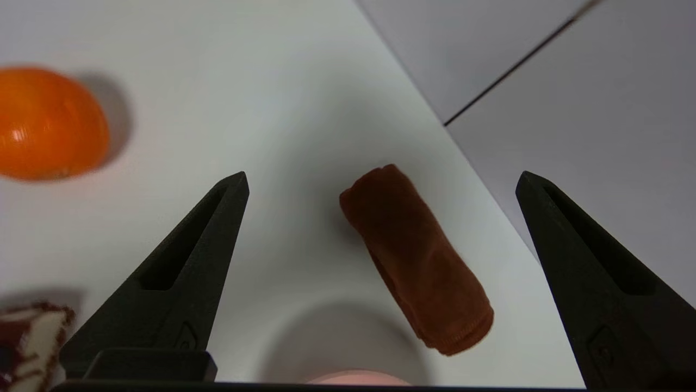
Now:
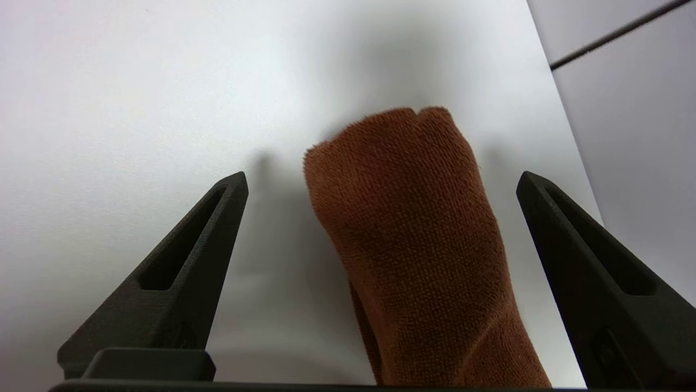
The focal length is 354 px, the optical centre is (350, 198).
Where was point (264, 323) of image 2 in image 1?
[328, 285]
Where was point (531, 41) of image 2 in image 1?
[429, 112]
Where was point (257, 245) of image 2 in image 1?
[316, 246]
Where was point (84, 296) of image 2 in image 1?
[241, 287]
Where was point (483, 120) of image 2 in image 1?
[414, 159]
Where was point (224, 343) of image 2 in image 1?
[312, 298]
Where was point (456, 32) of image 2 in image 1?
[389, 118]
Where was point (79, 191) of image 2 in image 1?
hidden
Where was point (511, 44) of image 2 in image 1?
[419, 116]
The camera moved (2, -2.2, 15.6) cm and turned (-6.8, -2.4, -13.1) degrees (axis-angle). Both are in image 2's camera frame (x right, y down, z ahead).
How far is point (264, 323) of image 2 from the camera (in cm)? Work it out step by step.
Match in image 1: (328, 285)
Lens distortion: small
With the camera's turn undone = (328, 285) rotated by (6.8, 2.4, 13.1) degrees = (329, 236)
Shift in y = 236 − 323 = -87 px
Pixels from centre = 236 − 198 = 38 px
Depth = (focal length × move down − pixels from centre × move ahead) ÷ shift = (354 × (-2.2) − 38 × 15.6) ÷ (-87) = (-778.8 − 592.8) ÷ (-87) = -1371.6 ÷ (-87) = 15.8 cm
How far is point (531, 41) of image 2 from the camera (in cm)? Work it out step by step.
Match in image 1: (429, 112)
Lens distortion: small
With the camera's turn undone = (429, 112) rotated by (6.8, 2.4, 13.1) degrees = (471, 88)
Shift in x = 471 − 531 = -60 px
Pixels from centre = 471 − 350 = 121 px
Depth = (focal length × move right − pixels from centre × move ahead) ÷ shift = (354 × 2 − 121 × 15.6) ÷ (-60) = (708 − 1887.6) ÷ (-60) = -1179.6 ÷ (-60) = 19.7 cm
